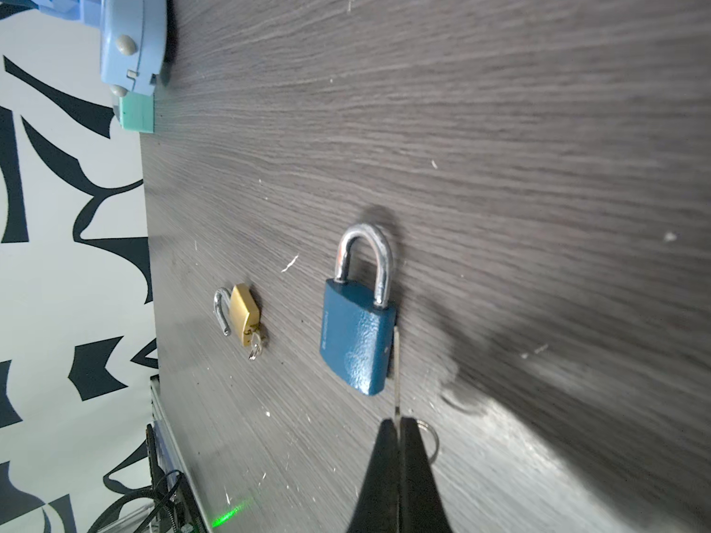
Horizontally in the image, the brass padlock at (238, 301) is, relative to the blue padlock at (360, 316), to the left.
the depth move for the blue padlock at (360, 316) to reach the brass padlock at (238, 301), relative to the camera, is farther
